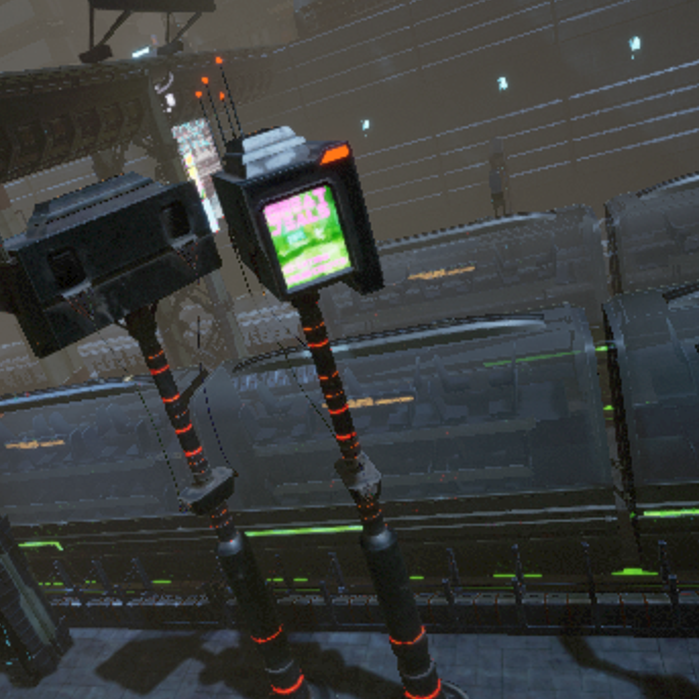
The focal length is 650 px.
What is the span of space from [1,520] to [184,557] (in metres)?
4.30

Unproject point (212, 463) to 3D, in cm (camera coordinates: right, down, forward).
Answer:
(-309, 256, 1412)

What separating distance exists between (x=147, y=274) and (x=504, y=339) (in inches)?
487

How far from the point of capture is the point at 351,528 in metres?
13.7

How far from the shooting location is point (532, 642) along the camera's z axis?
1191cm

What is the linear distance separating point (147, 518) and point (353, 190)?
36.2 feet

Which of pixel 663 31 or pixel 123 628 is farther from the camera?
pixel 663 31

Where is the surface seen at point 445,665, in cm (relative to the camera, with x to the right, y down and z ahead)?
(166, 574, 1184)

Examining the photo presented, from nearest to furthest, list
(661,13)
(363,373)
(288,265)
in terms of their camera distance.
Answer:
1. (288,265)
2. (363,373)
3. (661,13)

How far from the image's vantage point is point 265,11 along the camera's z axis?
144 ft

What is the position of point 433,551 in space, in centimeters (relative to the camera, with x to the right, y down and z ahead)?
(164, 421, 1362)

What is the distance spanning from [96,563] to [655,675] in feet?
38.8

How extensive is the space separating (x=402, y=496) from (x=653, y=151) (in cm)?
2554

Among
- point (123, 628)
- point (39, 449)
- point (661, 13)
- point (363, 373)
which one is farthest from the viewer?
point (661, 13)

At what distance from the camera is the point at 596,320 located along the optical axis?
19962 mm

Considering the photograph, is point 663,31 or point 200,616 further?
point 663,31

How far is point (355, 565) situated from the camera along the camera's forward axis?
14322mm

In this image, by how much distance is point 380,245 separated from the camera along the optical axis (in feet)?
63.2

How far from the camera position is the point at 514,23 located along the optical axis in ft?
101

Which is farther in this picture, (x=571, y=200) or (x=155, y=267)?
(x=571, y=200)

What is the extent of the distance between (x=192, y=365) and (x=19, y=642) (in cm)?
1468

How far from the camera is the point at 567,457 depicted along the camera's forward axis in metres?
14.4

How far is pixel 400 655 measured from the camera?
10.1 meters
